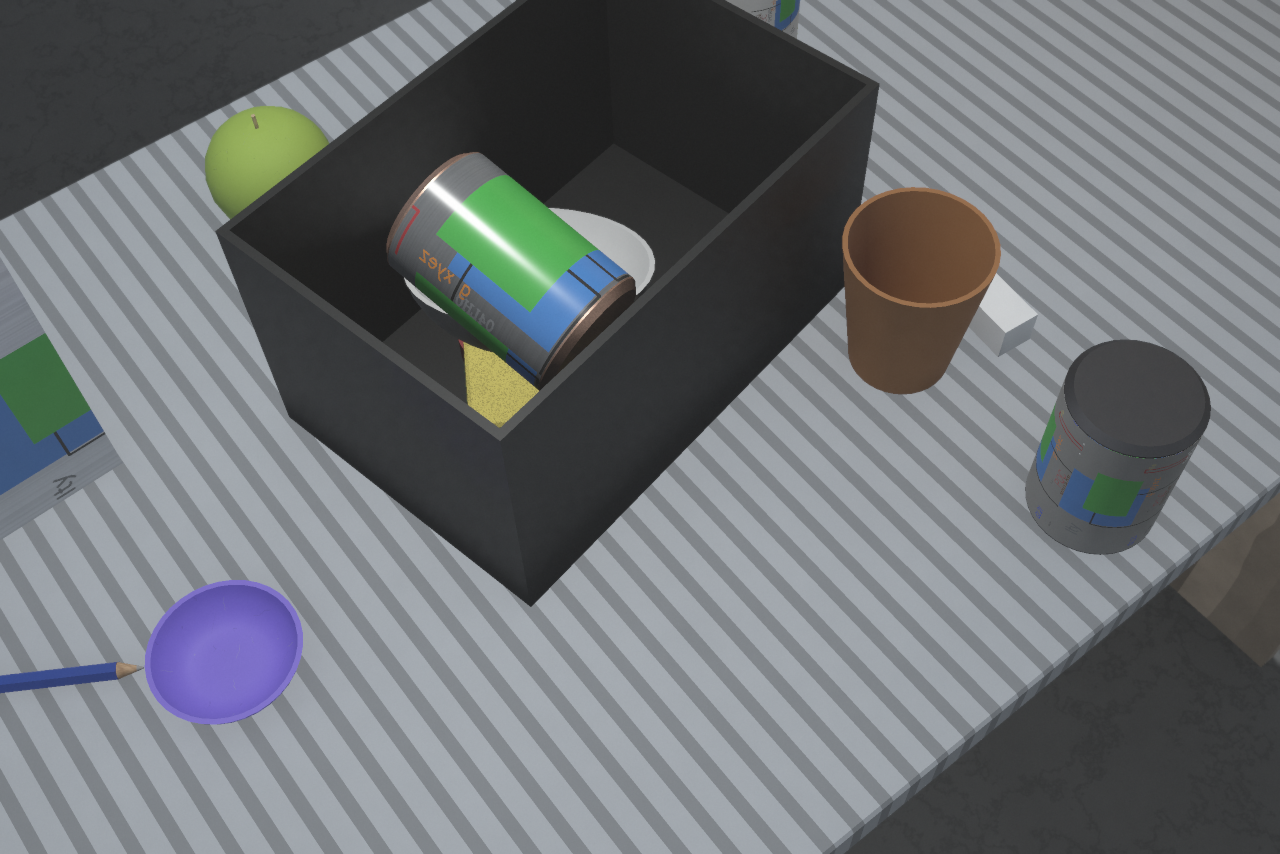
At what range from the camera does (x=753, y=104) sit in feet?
2.852

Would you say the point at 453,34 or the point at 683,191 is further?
the point at 453,34

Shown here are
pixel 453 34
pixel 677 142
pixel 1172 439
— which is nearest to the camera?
pixel 1172 439

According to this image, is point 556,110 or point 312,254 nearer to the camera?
point 312,254

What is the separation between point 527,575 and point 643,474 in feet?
0.318

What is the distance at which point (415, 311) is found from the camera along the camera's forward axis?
92.1 cm

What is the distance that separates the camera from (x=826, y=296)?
914 mm

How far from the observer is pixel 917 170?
98.5cm

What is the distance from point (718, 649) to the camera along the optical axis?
0.794m

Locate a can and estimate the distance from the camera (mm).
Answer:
(506,267), 704 mm

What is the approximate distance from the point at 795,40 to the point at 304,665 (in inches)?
17.24

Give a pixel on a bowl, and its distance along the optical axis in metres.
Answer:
[224,652], 0.795 metres

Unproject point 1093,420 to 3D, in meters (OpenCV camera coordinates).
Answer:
(0.230, -0.003, 0.740)

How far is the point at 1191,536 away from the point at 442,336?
0.460 meters

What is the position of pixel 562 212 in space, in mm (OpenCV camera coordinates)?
(-47, -130, 887)

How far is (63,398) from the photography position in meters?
0.801

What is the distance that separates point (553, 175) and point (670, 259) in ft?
0.321

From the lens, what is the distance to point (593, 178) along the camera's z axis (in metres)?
0.984

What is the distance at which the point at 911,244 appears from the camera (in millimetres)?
870
